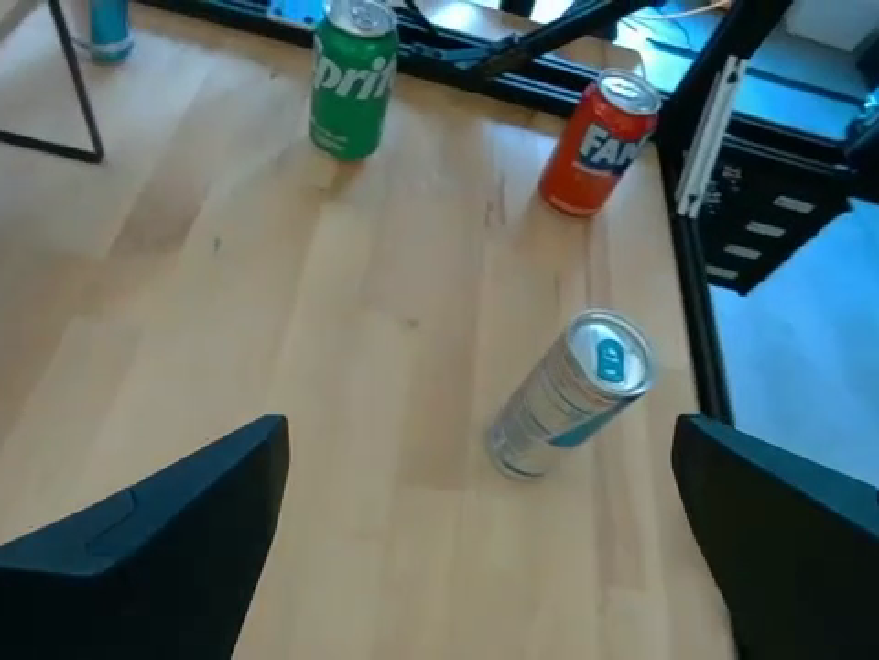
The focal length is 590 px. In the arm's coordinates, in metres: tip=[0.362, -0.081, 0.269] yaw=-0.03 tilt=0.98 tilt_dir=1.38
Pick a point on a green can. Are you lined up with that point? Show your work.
Green can: pixel (354, 39)
Where the gripper would land if it went straight down: (323, 645)
Gap right in the picture ≈ -0.026 m (measured in the arm's xy plane; from this camera angle, the point appears right of the landing spot)
Gap up in the picture ≈ 0.383 m
Picture right, in the arm's axes = (cos(yaw), sin(yaw)) = (cos(-0.03), sin(-0.03)) = (1.000, -0.030)
Picture up, in the arm's axes = (-sin(yaw), cos(yaw)) = (0.030, 1.000)
Move = gap right · picture right + gap up · picture up = -0.026 · (1.000, -0.030) + 0.383 · (0.030, 1.000) = (-0.015, 0.384) m
New position = tip + move = (0.362, -0.081) + (-0.015, 0.384) = (0.347, 0.303) m
Distance to move = √((-0.015)² + 0.384²) = 0.384 m
Lined up (within 0.02 m)? 0.384 ≥ 0.02, so no
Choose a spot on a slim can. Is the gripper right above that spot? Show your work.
Slim can: pixel (590, 376)
Where the gripper would land if it went straight down: (323, 645)
Gap right in the picture ≈ 0.114 m
Gap up in the picture ≈ 0.109 m
Picture right, in the arm's axes = (cos(yaw), sin(yaw)) = (cos(-0.03), sin(-0.03)) = (1.000, -0.030)
Picture up, in the arm's axes = (-sin(yaw), cos(yaw)) = (0.030, 1.000)
Move = gap right · picture right + gap up · picture up = 0.114 · (1.000, -0.030) + 0.109 · (0.030, 1.000) = (0.117, 0.106) m
New position = tip + move = (0.362, -0.081) + (0.117, 0.106) = (0.479, 0.025) m
Distance to move = √(0.117² + 0.106²) = 0.158 m
Lined up (within 0.02 m)? 0.158 ≥ 0.02, so no
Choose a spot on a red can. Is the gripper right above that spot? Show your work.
Red can: pixel (610, 127)
Where the gripper would land if it went straight down: (323, 645)
Gap right in the picture ≈ 0.183 m
Gap up in the picture ≈ 0.358 m
Picture right, in the arm's axes = (cos(yaw), sin(yaw)) = (cos(-0.03), sin(-0.03)) = (1.000, -0.030)
Picture up, in the arm's axes = (-sin(yaw), cos(yaw)) = (0.030, 1.000)
Move = gap right · picture right + gap up · picture up = 0.183 · (1.000, -0.030) + 0.358 · (0.030, 1.000) = (0.194, 0.353) m
New position = tip + move = (0.362, -0.081) + (0.194, 0.353) = (0.556, 0.272) m
Distance to move = √(0.194² + 0.353²) = 0.403 m
Lined up (within 0.02 m)? 0.403 ≥ 0.02, so no
